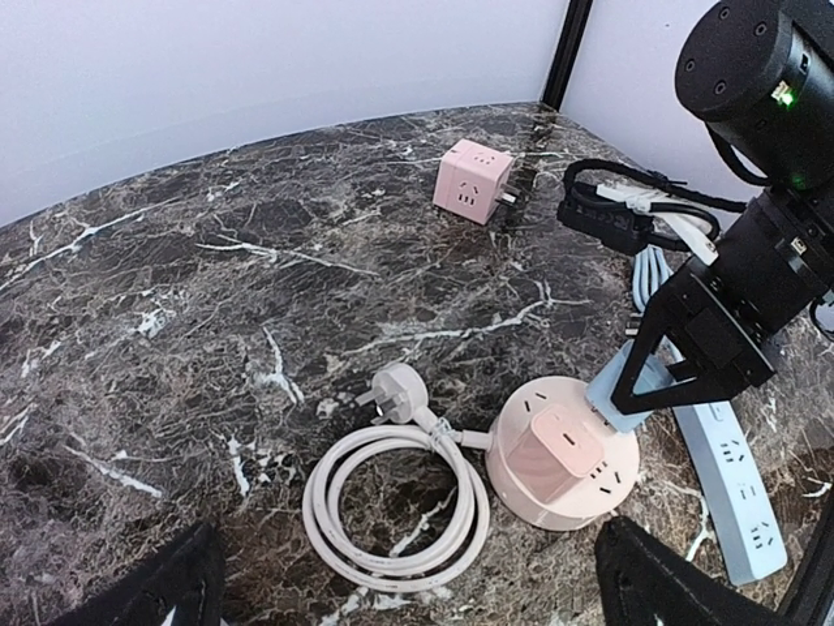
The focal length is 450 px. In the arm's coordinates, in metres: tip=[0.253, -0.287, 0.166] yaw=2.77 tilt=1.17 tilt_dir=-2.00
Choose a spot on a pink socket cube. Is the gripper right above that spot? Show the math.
Pink socket cube: pixel (473, 175)
Where the gripper would land: (373, 610)
Error right in the picture ≈ 0.075 m
Error up in the picture ≈ 0.352 m
Picture right, in the arm's axes = (cos(yaw), sin(yaw)) = (cos(2.77), sin(2.77)) = (-0.932, 0.363)
Picture up, in the arm's axes = (-sin(yaw), cos(yaw)) = (-0.363, -0.932)
Move = error right × picture right + error up × picture up = 0.075 × (-0.932, 0.363) + 0.352 × (-0.363, -0.932) = (-0.198, -0.301) m
Target = tip + move = (0.253, -0.287) + (-0.198, -0.301) = (0.055, -0.588) m
Distance to move = √((-0.198)² + (-0.301)²) = 0.360 m
Lined up (within 0.02 m)? 0.360 ≥ 0.02, so no
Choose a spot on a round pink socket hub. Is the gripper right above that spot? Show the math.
Round pink socket hub: pixel (560, 466)
Where the gripper would land: (373, 610)
Error right in the picture ≈ 0.087 m
Error up in the picture ≈ 0.062 m
Picture right, in the arm's axes = (cos(yaw), sin(yaw)) = (cos(2.77), sin(2.77)) = (-0.932, 0.363)
Picture up, in the arm's axes = (-sin(yaw), cos(yaw)) = (-0.363, -0.932)
Move = error right × picture right + error up × picture up = 0.087 × (-0.932, 0.363) + 0.062 × (-0.363, -0.932) = (-0.104, -0.026) m
Target = tip + move = (0.253, -0.287) + (-0.104, -0.026) = (0.149, -0.313) m
Distance to move = √((-0.104)² + (-0.026)²) = 0.107 m
Lined up (within 0.02 m)? 0.107 ≥ 0.02, so no
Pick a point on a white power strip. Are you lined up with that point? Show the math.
White power strip: pixel (746, 524)
Where the gripper would land: (373, 610)
Error right in the picture ≈ 0.253 m
Error up in the picture ≈ 0.023 m
Picture right, in the arm's axes = (cos(yaw), sin(yaw)) = (cos(2.77), sin(2.77)) = (-0.932, 0.363)
Picture up, in the arm's axes = (-sin(yaw), cos(yaw)) = (-0.363, -0.932)
Move = error right × picture right + error up × picture up = 0.253 × (-0.932, 0.363) + 0.023 × (-0.363, -0.932) = (-0.244, 0.070) m
Target = tip + move = (0.253, -0.287) + (-0.244, 0.070) = (0.009, -0.217) m
Distance to move = √((-0.244)² + 0.070²) = 0.254 m
Lined up (within 0.02 m)? 0.254 ≥ 0.02, so no
